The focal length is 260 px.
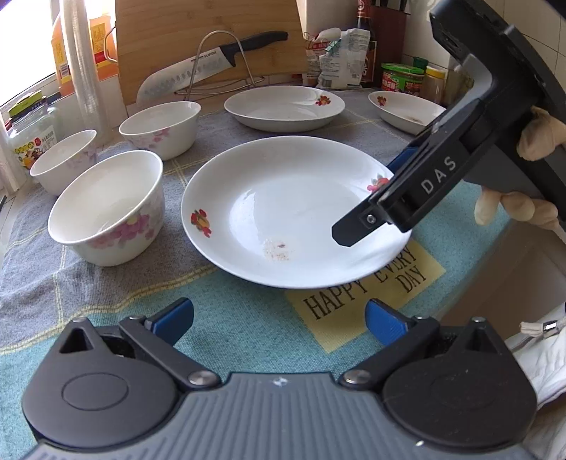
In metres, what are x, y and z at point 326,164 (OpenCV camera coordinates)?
(0.045, -0.072, 0.250)

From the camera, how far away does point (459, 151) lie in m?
0.092

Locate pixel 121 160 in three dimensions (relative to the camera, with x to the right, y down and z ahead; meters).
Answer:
(-0.146, -0.070, 0.201)

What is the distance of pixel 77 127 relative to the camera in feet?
1.207

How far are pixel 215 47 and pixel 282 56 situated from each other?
0.127m

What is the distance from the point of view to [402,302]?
162 mm

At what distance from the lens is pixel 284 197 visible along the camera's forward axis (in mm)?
231

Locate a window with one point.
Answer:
(25, 53)

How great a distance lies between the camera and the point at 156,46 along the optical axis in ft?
1.057

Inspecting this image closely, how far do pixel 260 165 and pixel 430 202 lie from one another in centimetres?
18.0

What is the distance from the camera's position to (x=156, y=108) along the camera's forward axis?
12.04 inches

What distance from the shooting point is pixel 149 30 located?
0.996ft

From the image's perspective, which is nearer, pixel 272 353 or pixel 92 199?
pixel 272 353

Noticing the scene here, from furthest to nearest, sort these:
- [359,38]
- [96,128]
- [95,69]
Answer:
1. [359,38]
2. [96,128]
3. [95,69]

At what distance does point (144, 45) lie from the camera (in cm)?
31.2

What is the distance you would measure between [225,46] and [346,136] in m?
0.263

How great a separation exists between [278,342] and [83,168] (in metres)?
0.300
